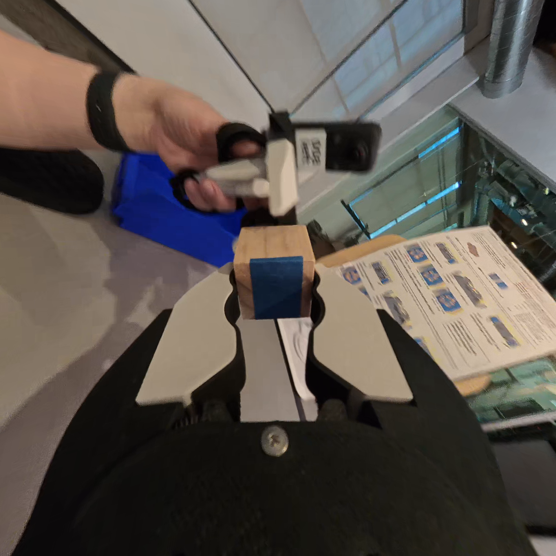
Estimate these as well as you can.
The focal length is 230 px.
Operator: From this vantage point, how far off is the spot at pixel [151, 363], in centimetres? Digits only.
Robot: 7.2
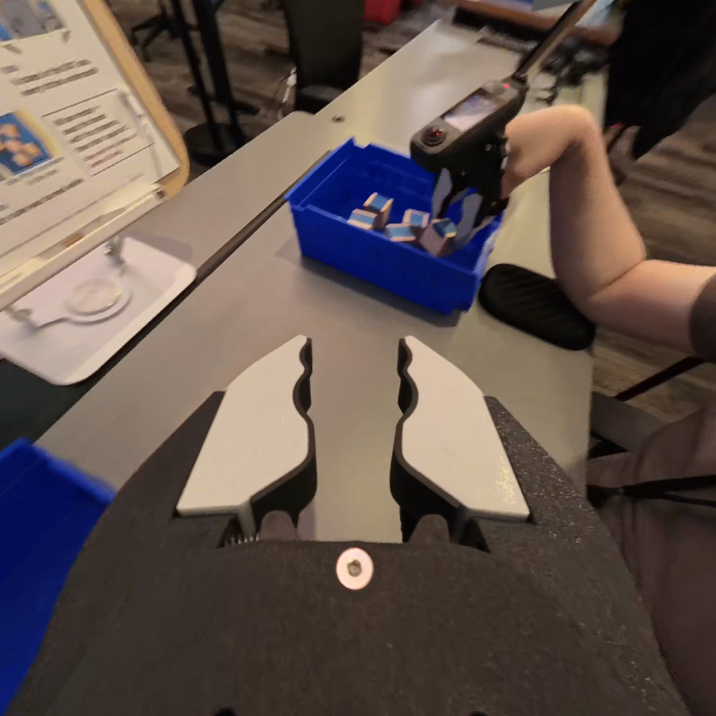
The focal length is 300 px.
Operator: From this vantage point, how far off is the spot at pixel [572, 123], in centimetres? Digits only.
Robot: 35.0
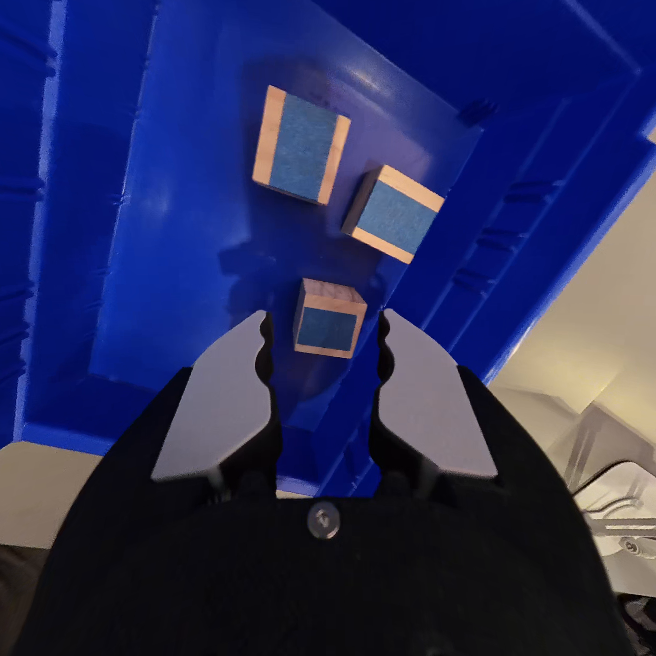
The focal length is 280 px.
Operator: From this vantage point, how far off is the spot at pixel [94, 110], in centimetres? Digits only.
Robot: 12.3
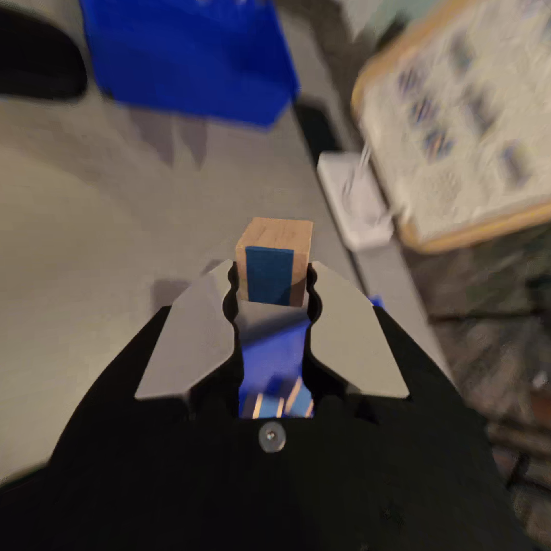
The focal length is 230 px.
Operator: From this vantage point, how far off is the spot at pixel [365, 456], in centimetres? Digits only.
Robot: 4.7
